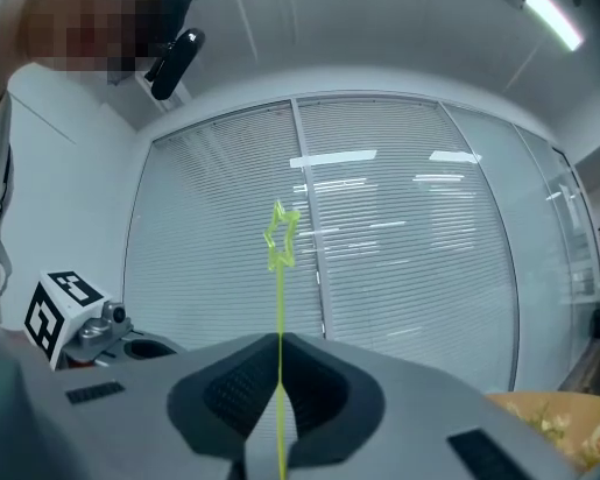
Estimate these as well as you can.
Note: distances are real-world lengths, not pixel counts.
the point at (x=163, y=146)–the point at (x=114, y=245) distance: 75.3cm
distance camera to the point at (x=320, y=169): 82.3cm
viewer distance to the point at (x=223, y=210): 77.6cm
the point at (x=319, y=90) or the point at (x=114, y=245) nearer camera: The point at (x=114, y=245)
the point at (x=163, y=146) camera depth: 93.6cm
